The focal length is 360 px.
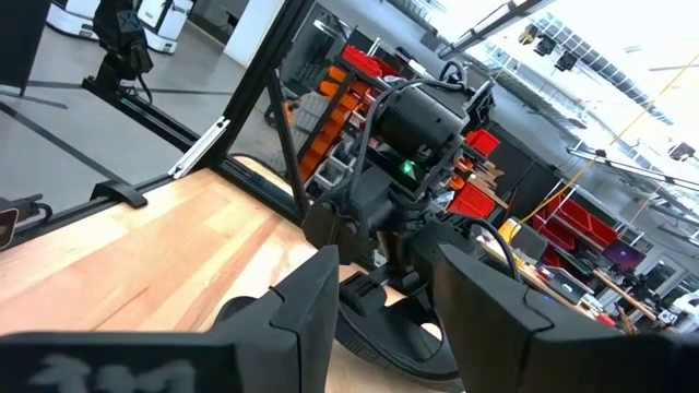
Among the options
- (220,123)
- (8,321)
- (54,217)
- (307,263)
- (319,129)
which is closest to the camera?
(307,263)

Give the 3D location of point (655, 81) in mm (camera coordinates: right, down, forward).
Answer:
(3246, -1261, 3711)

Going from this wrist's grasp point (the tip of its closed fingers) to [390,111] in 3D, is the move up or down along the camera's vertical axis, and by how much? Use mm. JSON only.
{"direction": "up", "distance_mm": 96}

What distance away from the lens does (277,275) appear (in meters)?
0.539

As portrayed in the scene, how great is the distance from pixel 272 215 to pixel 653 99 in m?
4.858

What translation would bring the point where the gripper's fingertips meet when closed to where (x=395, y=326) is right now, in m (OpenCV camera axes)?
(0.045, 0.138, 0.323)

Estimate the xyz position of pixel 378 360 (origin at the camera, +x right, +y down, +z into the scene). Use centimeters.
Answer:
(3.0, 17.5, 38.2)

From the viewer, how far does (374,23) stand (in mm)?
4618

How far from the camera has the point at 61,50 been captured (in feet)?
8.970

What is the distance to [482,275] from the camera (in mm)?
81

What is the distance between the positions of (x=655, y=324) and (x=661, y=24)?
8.599 feet

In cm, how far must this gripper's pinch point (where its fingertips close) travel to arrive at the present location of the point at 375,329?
31.5

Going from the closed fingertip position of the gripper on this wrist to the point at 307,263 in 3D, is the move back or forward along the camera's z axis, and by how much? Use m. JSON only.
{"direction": "back", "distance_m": 0.020}

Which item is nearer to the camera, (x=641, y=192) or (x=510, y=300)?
(x=510, y=300)

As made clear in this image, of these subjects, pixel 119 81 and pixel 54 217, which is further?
pixel 119 81

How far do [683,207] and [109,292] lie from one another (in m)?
6.111

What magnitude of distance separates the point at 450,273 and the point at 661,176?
589.4cm

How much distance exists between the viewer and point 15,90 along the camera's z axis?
1.917 metres

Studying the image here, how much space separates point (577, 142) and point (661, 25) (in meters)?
1.873

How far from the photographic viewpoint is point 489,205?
255.7 cm

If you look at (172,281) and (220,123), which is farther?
(220,123)

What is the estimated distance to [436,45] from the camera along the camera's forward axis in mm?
4597

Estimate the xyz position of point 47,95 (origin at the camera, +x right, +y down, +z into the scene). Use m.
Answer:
(-1.835, -0.631, 2.108)

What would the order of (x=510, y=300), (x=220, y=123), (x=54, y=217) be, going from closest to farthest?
(x=510, y=300) < (x=54, y=217) < (x=220, y=123)

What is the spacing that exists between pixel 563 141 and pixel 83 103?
5293 mm

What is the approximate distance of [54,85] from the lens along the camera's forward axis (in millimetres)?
2228

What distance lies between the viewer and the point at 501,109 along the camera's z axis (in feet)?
15.896
